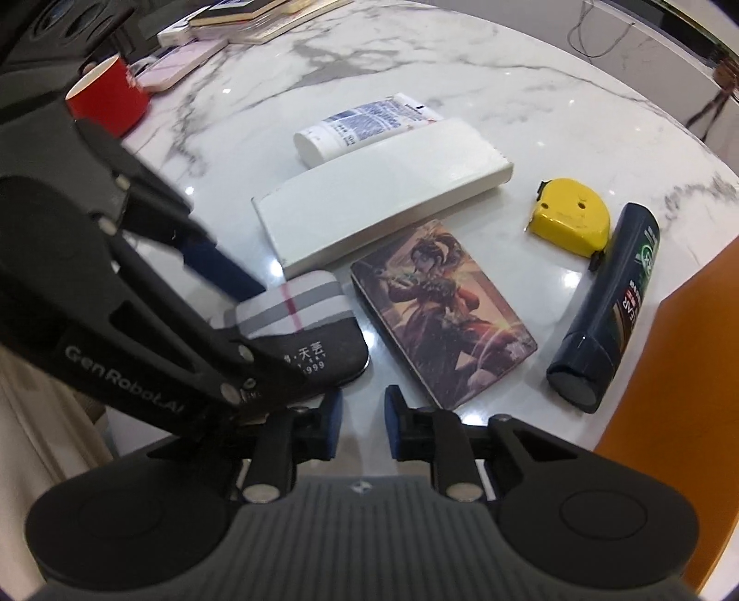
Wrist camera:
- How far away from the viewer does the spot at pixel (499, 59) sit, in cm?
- Approx. 29.4 centimetres.
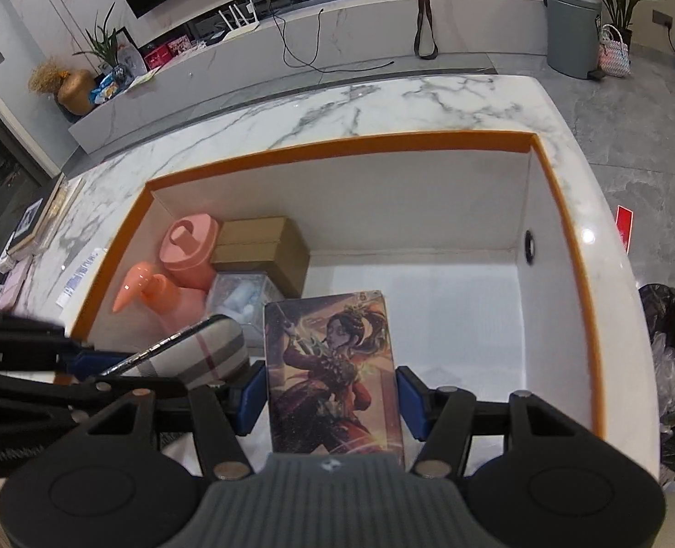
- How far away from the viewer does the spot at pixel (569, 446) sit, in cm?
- Approx. 5.4 centimetres.
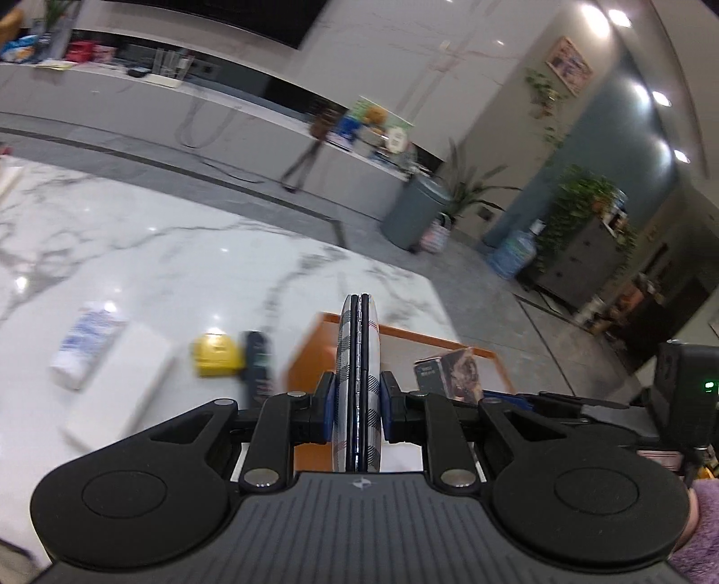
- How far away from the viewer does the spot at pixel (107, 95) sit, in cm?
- Approx. 106.3 centimetres.
